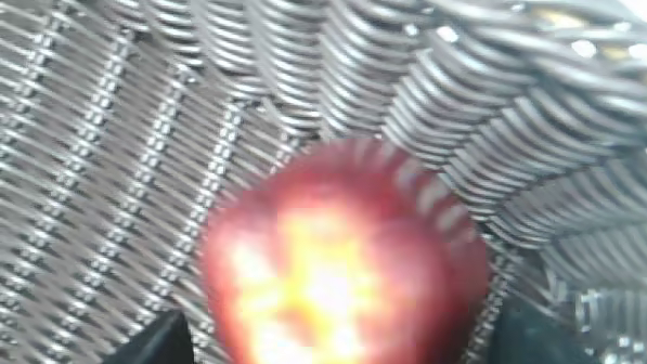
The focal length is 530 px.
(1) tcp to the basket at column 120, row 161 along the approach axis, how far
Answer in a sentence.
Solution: The fingertips would come level with the basket at column 120, row 161 after a forward move of 8.5 centimeters.
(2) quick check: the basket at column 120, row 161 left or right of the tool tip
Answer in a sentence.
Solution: Relative to the gripper, the basket at column 120, row 161 is on the left.
